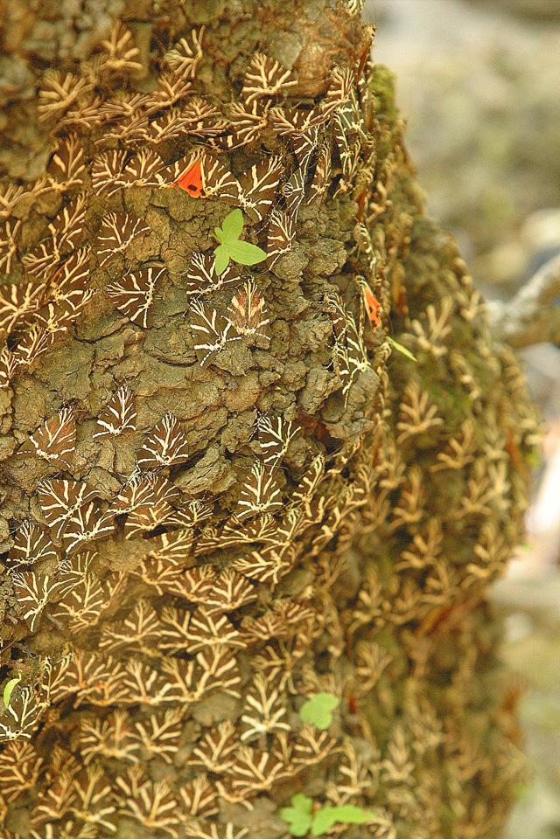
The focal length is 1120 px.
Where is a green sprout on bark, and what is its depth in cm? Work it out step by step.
Position in the image: (234, 244)
Edge pixels: (227, 215), (241, 264)
Span in pixels = √((241 − 227)² + (264 − 215)²) = 51 px
True span ≈ 2.6 cm
Distance from the camera = focal length × true span ÷ span in pixels = 1120 × 2.6 ÷ 51 = 57.1 cm
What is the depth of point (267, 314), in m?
0.586
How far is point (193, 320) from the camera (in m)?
0.575
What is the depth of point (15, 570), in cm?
57.7
